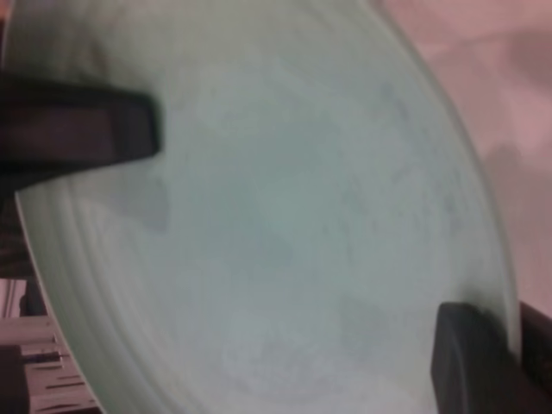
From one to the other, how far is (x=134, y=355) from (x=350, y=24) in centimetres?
16.0

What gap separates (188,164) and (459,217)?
0.091 m

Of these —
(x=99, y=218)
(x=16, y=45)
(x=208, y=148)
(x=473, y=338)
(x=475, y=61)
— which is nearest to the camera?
(x=473, y=338)

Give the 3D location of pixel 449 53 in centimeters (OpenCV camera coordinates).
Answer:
(8.5, -7.5, 25.3)

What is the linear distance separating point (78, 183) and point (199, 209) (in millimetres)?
65

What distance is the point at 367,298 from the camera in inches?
5.36

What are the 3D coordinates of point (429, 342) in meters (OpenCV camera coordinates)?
(0.037, 0.031, 0.125)

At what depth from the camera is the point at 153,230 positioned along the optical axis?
0.194 m

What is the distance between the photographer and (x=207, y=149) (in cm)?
16.6

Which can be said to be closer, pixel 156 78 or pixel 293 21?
pixel 293 21

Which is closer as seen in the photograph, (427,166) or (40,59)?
(427,166)

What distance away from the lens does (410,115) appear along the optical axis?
0.392 ft

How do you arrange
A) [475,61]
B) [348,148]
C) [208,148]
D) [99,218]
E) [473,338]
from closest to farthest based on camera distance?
[473,338]
[348,148]
[208,148]
[99,218]
[475,61]

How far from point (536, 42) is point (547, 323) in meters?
0.150

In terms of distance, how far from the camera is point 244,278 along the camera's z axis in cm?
16.8

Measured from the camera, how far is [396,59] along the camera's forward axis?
0.118 meters

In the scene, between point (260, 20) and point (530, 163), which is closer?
point (260, 20)

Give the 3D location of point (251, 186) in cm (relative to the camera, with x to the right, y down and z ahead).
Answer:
(-0.6, -0.7, 15.7)

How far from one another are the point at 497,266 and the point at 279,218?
0.061m

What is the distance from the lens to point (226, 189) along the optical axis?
0.165 m

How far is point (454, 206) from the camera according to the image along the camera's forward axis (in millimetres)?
118

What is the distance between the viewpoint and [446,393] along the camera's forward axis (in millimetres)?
91
